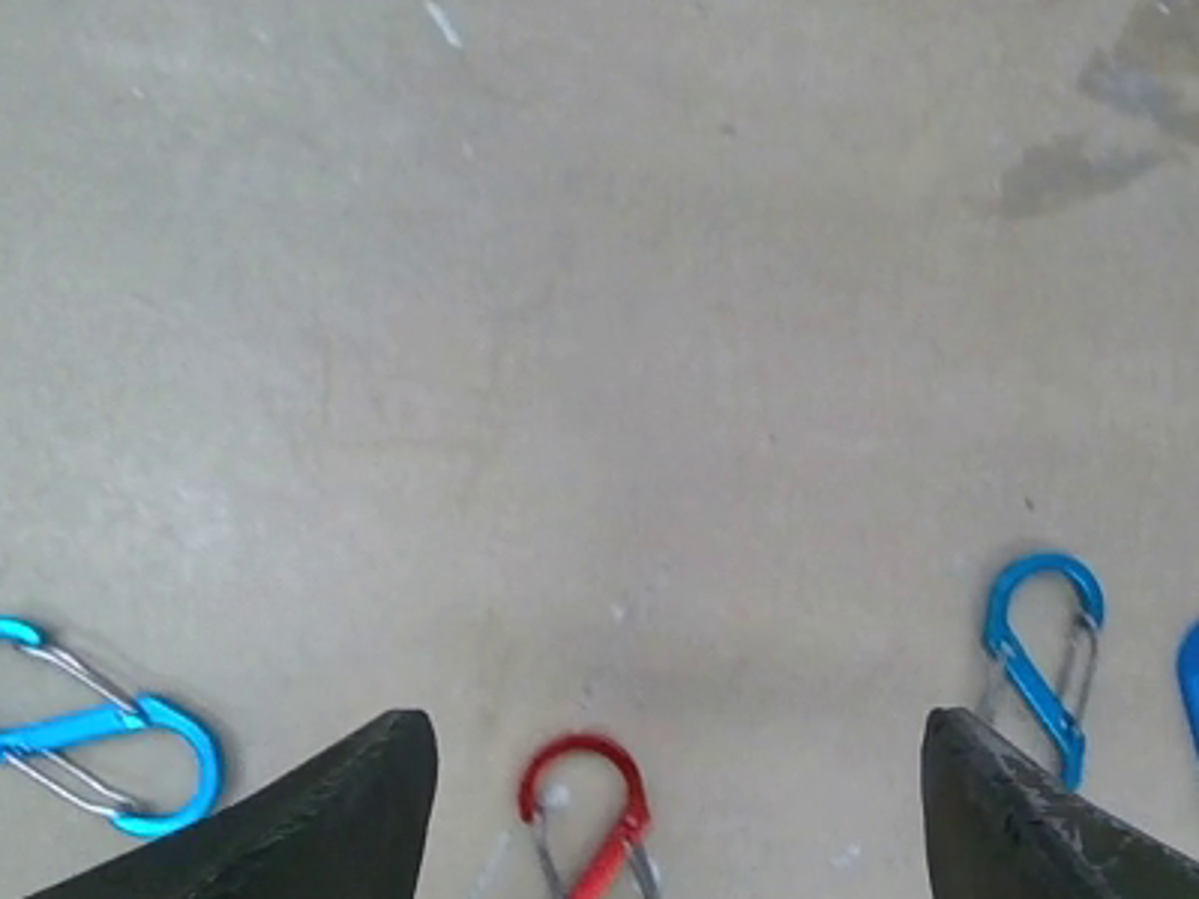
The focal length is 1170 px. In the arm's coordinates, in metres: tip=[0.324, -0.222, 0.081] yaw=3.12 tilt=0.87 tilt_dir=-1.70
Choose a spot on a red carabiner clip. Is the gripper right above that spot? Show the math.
Red carabiner clip: pixel (621, 846)
Going straight down, the gripper lands at: (644, 690)
Offset right in the image ≈ -0.004 m
Offset up in the image ≈ -0.028 m
Image right, in the arm's axes = (cos(yaw), sin(yaw)) = (cos(3.12), sin(3.12)) = (-1.000, 0.022)
Image up, in the arm's axes = (-sin(yaw), cos(yaw)) = (-0.022, -1.000)
Move = offset right × image right + offset up × image up = -0.004 × (-1.000, 0.022) + (-0.028) × (-0.022, -1.000) = (0.005, 0.028) m
Target = tip + move = (0.324, -0.222) + (0.005, 0.028) = (0.329, -0.194) m
Distance to move = √(0.005² + 0.028²) = 0.028 m
Lined up (within 0.02 m)? 0.028 ≥ 0.02, so no
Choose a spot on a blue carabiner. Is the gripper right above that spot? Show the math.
Blue carabiner: pixel (43, 741)
Going straight down, the gripper lands at: (644, 690)
Offset right in the image ≈ -0.102 m
Offset up in the image ≈ -0.007 m
Image right, in the arm's axes = (cos(yaw), sin(yaw)) = (cos(3.12), sin(3.12)) = (-1.000, 0.022)
Image up, in the arm's axes = (-sin(yaw), cos(yaw)) = (-0.022, -1.000)
Move = offset right × image right + offset up × image up = -0.102 × (-1.000, 0.022) + (-0.007) × (-0.022, -1.000) = (0.102, 0.005) m
Target = tip + move = (0.324, -0.222) + (0.102, 0.005) = (0.426, -0.217) m
Distance to move = √(0.102² + 0.005²) = 0.102 m
Lined up (within 0.02 m)? 0.102 ≥ 0.02, so no
